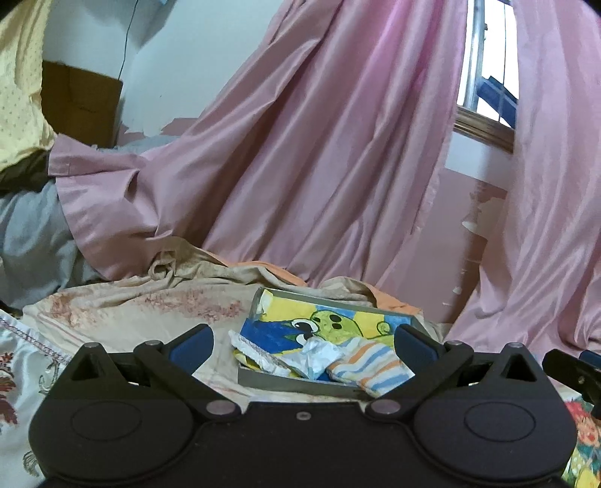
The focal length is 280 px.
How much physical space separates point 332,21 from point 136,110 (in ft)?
3.09

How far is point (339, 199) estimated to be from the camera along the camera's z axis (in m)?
0.61

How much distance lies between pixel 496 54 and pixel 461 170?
56.0cm

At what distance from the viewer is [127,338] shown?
340 millimetres

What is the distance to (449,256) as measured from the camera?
2.385 ft

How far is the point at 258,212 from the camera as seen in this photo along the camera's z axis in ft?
1.97

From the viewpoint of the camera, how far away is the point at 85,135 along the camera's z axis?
804 millimetres

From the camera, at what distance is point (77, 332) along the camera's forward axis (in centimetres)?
28.6

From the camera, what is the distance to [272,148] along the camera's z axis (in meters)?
0.56

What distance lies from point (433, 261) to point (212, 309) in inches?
23.36

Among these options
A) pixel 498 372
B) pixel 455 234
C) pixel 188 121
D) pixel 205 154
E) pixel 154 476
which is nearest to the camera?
pixel 154 476

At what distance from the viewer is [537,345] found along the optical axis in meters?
0.56

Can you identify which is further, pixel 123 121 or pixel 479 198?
pixel 123 121

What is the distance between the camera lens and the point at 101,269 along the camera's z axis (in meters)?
0.42

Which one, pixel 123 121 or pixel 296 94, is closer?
pixel 296 94

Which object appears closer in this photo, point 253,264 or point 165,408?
point 165,408

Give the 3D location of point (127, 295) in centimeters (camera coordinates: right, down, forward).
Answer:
(-31.7, 6.6, 43.1)

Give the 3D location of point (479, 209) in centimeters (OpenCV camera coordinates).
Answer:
(50.0, -14.2, 68.4)

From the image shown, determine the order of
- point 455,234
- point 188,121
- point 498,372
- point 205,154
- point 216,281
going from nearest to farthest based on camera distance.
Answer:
1. point 498,372
2. point 205,154
3. point 216,281
4. point 455,234
5. point 188,121

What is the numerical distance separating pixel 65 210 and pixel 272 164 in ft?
1.37

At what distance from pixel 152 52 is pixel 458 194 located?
1406 mm

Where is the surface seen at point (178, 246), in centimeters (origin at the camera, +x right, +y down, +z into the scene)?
(-27.0, -2.6, 55.9)

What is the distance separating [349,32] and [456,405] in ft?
2.41
